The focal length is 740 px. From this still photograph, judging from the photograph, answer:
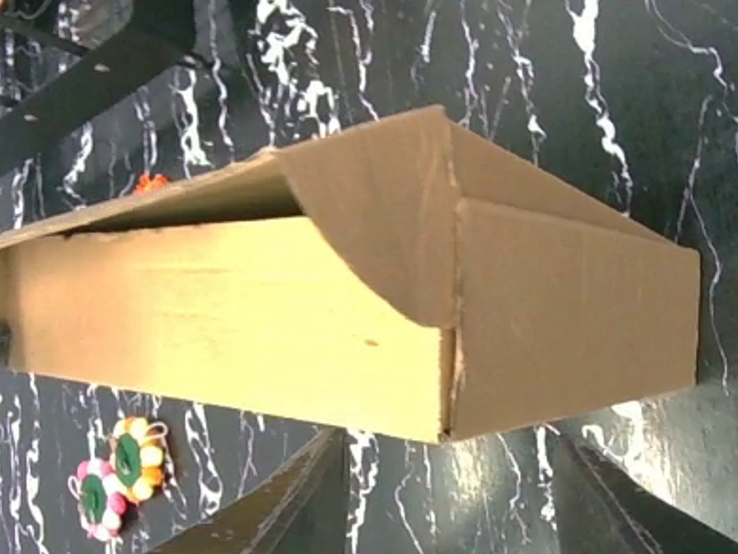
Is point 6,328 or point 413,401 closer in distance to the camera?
point 413,401

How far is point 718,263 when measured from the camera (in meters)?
0.312

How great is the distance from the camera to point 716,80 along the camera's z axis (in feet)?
1.046

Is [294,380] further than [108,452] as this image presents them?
No

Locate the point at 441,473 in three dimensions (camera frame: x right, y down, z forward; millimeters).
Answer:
(41, 110, 406)

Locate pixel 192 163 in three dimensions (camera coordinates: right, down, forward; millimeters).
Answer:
(-130, -83, 581)

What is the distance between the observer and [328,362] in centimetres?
21.4

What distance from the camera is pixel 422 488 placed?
16.28 inches

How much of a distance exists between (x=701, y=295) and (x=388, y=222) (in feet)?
0.667

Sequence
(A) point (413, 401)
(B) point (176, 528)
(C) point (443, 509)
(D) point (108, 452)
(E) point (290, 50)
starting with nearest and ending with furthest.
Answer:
1. (A) point (413, 401)
2. (C) point (443, 509)
3. (E) point (290, 50)
4. (B) point (176, 528)
5. (D) point (108, 452)

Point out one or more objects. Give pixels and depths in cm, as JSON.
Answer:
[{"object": "small flower ornament", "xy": [120, 477], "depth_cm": 60.2}]

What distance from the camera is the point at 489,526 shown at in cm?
38.2

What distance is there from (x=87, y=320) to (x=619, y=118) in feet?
0.823

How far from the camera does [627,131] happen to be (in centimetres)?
34.6

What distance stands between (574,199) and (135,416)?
0.461 metres

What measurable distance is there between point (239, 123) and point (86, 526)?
36.2cm

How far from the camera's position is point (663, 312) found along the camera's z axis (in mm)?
283

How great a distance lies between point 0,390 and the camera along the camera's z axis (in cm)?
78.0
